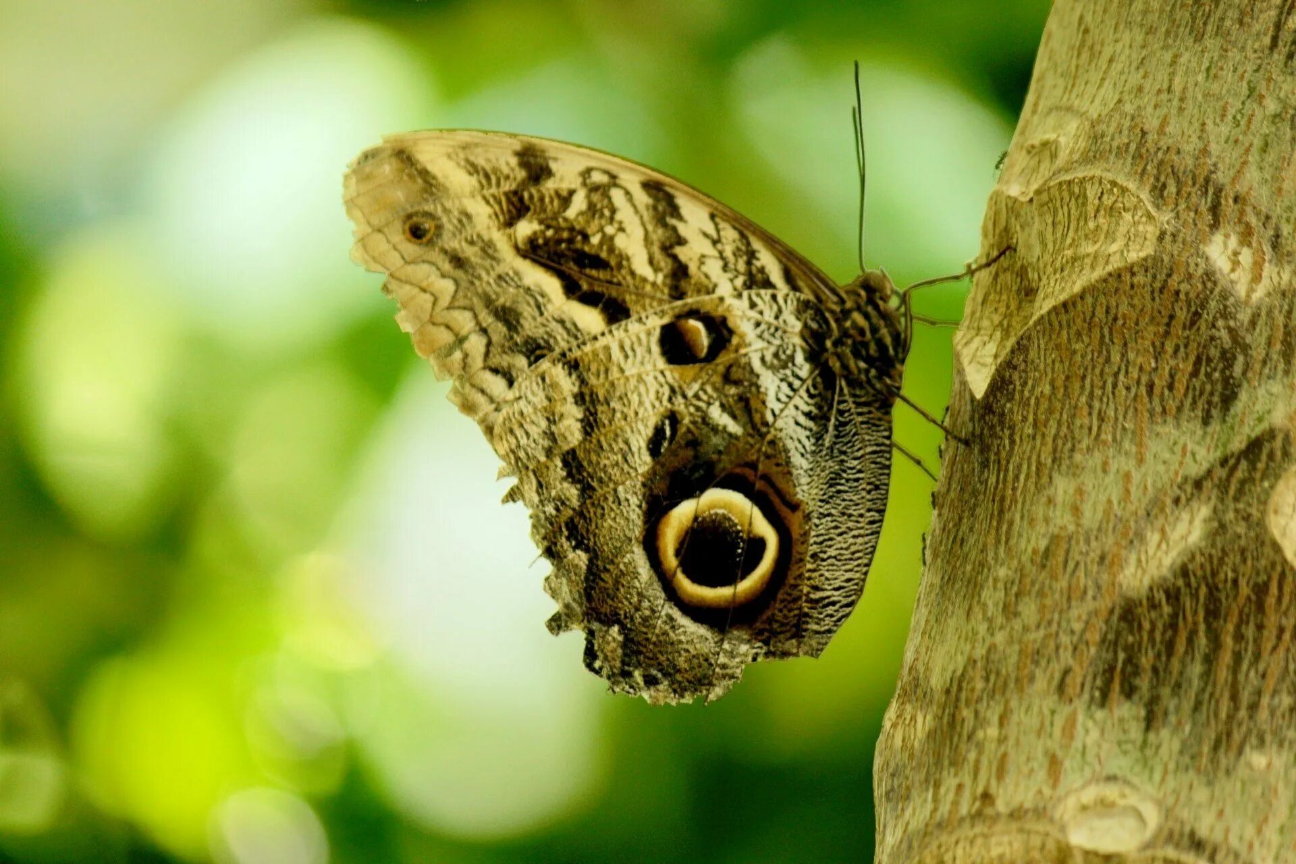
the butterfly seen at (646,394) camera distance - 22 cm
